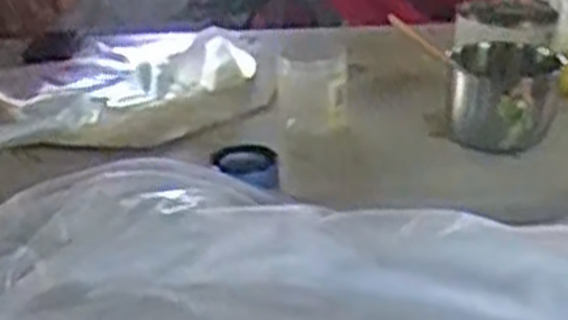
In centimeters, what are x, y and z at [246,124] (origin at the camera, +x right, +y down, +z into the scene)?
(-5.1, -4.8, 133.8)

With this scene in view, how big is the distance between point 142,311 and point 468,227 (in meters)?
0.302

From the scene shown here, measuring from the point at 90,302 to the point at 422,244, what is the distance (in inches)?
12.05

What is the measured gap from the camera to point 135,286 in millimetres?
891

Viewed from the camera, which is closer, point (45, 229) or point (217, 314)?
point (217, 314)

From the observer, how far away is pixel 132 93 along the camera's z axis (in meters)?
1.297

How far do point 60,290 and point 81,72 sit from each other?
560 millimetres

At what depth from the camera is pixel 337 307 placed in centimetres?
81.4

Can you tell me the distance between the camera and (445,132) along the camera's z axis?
118.4 cm

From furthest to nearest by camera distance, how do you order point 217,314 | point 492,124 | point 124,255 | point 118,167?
point 492,124, point 118,167, point 124,255, point 217,314

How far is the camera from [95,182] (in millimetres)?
1028

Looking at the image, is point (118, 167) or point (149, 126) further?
point (149, 126)

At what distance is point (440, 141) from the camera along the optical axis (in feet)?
3.803

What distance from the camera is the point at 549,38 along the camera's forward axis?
4.454ft

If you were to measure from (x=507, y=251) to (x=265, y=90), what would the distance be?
0.533 meters

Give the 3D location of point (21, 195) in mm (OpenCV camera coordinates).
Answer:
(-280, 37, 1049)

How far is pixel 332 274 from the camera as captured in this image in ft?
2.958

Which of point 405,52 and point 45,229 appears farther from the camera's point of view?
point 405,52

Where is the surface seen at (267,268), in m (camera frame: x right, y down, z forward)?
(-0.015, 0.099, 0.898)

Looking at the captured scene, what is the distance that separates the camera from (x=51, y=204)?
3.341ft

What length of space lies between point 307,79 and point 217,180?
0.291 meters

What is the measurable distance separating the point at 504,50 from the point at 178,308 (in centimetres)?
56.7

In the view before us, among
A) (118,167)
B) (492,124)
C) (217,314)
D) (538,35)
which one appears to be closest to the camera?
(217,314)
